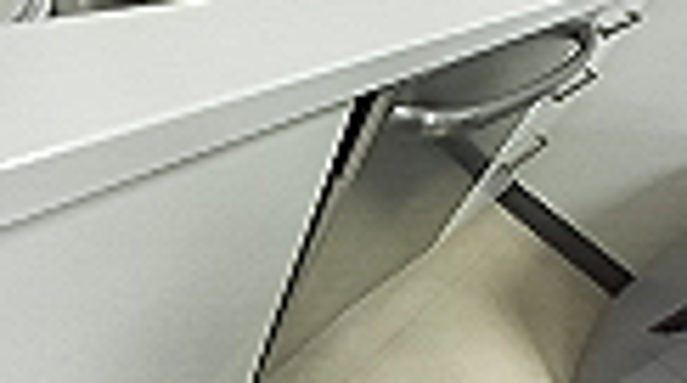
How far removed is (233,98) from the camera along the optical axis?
335 millimetres

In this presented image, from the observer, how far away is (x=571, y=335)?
4.648 feet

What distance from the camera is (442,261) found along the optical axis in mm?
1485

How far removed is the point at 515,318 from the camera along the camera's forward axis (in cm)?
141.3

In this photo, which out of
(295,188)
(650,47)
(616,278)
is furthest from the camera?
(616,278)

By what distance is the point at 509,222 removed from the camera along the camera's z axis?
66.73 inches

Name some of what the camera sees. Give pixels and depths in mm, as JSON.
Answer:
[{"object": "pale tiled floor", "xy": [408, 357], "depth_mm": 1241}]

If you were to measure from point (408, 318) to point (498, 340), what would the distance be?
260 mm

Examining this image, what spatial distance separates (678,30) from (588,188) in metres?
0.503

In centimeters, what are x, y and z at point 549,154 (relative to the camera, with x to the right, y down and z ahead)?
(64.3, -11.5, 155.0)

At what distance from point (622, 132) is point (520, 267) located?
0.499m

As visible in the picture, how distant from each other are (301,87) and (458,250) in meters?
1.248

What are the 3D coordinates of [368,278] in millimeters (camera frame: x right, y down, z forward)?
(54, 182, 1061)

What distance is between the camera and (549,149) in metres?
1.544

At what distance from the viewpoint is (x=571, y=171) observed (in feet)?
4.995

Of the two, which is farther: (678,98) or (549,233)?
(549,233)

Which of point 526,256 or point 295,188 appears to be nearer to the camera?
point 295,188

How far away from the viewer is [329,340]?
1217 mm
